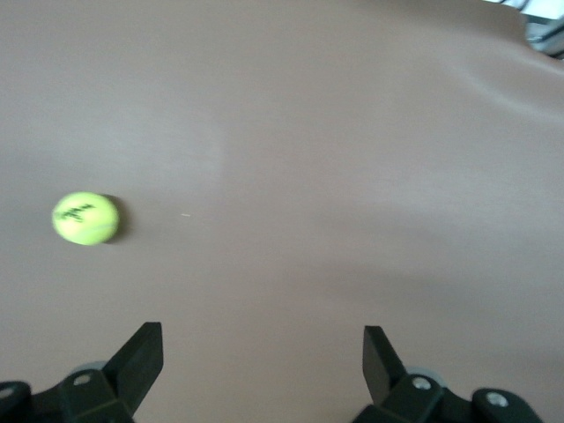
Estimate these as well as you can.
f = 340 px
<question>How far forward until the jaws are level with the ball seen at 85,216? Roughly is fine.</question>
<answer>Roughly 26 cm ahead of the tips.</answer>
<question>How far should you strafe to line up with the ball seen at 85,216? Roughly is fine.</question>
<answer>Just about 24 cm left.</answer>
